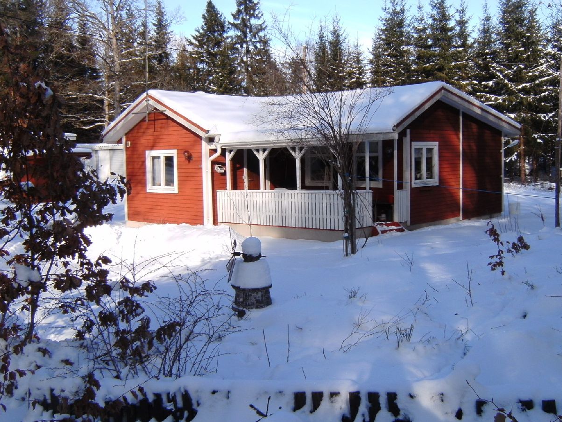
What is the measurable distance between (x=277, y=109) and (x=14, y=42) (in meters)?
9.88

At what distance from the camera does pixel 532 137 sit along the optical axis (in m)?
31.4

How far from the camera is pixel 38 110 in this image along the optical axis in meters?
4.23

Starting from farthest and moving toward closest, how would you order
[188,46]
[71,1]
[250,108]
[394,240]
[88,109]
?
1. [188,46]
2. [88,109]
3. [71,1]
4. [250,108]
5. [394,240]

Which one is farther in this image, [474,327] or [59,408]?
[474,327]

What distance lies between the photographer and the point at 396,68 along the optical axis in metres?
36.6

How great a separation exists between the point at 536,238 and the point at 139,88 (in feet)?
91.6

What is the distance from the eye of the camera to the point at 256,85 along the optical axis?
34183 millimetres

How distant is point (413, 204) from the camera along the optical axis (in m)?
14.4

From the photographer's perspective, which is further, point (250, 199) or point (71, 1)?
point (71, 1)

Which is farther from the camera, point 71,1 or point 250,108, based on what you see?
point 71,1

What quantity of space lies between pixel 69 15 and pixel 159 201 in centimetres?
1740

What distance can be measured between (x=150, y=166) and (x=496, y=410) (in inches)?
610

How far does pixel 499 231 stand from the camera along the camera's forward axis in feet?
42.1

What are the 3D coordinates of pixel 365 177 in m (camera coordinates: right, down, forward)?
(2.23, -0.88, 13.75)

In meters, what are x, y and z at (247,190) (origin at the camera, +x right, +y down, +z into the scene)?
(-0.93, -0.57, 14.69)

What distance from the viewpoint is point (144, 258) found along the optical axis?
39.4 ft

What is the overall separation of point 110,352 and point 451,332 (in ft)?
10.5

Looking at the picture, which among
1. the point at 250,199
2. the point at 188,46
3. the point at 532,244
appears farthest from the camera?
the point at 188,46

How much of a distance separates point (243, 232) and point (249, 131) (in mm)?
2859

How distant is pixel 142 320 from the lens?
428cm

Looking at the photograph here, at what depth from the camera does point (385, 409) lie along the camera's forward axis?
3.51m

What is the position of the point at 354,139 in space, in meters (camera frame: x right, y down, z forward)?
(1.62, -1.57, 11.41)
